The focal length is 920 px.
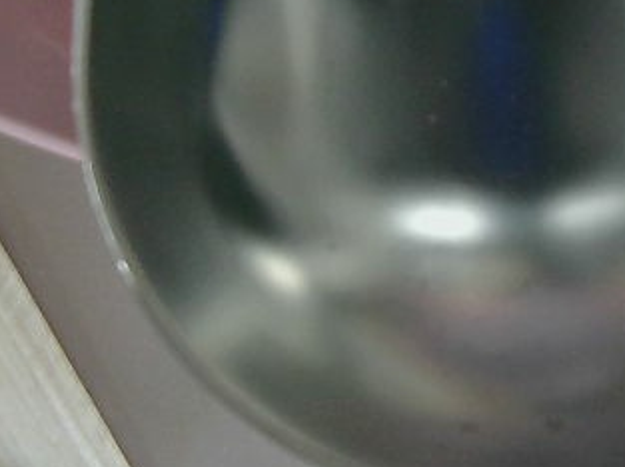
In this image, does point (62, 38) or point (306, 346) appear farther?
point (62, 38)

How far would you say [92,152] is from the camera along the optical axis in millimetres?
107

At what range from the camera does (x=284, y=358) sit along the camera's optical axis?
0.111 meters

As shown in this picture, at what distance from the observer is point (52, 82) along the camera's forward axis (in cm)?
15.8

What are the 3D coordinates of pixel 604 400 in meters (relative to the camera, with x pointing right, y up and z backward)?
(0.034, -0.020, -0.106)

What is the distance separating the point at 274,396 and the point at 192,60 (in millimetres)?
43

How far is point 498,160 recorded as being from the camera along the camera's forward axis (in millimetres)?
123

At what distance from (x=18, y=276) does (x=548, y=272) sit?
0.229 meters

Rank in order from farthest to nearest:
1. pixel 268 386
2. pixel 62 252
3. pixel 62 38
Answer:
pixel 62 252
pixel 62 38
pixel 268 386

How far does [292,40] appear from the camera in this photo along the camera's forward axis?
0.124m

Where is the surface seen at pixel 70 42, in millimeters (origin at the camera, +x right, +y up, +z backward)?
(-40, 32, -161)

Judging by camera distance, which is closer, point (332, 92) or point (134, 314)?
point (332, 92)

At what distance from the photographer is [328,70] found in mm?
125

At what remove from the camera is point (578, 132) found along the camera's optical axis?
0.121 metres

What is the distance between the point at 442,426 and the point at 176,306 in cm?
3.4

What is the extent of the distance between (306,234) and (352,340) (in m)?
0.015

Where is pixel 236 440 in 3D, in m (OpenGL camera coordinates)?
(-0.029, -0.079, -0.363)

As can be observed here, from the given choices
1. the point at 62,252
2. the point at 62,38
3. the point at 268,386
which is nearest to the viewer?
the point at 268,386

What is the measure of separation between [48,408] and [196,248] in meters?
0.242

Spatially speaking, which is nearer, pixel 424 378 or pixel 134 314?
pixel 424 378

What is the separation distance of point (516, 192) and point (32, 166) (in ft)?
0.633

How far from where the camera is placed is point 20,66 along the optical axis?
6.19 inches

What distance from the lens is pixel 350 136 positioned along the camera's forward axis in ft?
0.409
